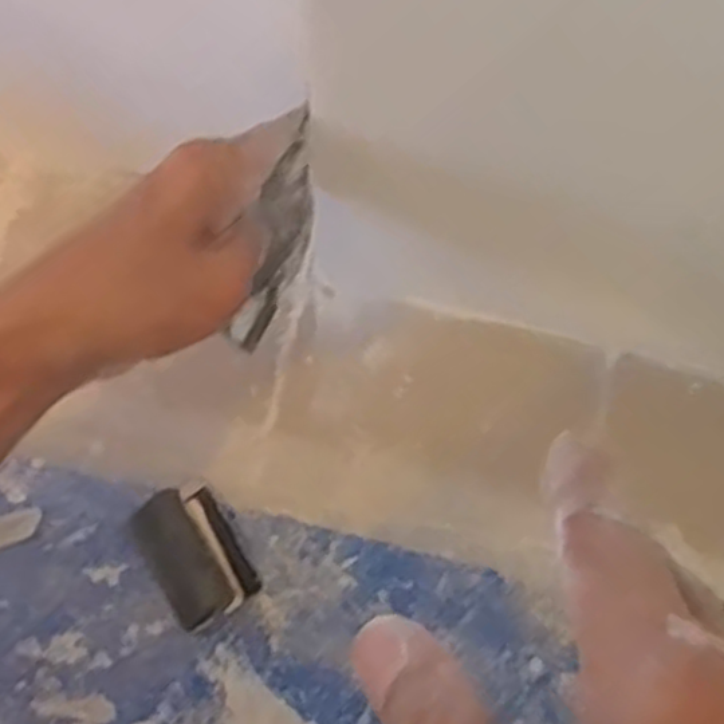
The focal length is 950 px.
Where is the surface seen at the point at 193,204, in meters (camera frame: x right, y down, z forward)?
(-0.061, -0.057, 0.344)

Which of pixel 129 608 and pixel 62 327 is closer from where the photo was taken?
pixel 62 327

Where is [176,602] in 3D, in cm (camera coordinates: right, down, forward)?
(-10.8, 14.0, 55.2)

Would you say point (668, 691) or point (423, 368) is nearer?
point (668, 691)

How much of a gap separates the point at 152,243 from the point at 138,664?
12.54 inches

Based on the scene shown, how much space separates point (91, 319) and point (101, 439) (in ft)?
0.897

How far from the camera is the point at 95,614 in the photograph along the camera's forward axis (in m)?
0.565

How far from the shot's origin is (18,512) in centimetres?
57.3

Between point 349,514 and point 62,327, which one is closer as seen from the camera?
point 62,327

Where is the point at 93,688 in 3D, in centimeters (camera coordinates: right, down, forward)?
(-15.7, 19.1, 55.6)

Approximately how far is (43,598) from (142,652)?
0.068 metres

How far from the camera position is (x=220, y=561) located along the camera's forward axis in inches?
21.26

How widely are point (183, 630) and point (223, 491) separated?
0.279 ft

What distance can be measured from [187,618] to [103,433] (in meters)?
0.127

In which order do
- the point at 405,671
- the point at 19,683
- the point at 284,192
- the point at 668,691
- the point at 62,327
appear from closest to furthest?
the point at 668,691 < the point at 405,671 < the point at 62,327 < the point at 284,192 < the point at 19,683

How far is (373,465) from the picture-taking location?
1.949 ft

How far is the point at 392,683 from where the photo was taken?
214 millimetres

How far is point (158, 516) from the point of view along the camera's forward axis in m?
0.551

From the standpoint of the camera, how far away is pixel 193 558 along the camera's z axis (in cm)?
54.0

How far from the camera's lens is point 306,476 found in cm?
59.0

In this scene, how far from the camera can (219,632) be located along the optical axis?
1.854ft

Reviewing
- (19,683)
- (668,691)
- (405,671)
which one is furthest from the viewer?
(19,683)
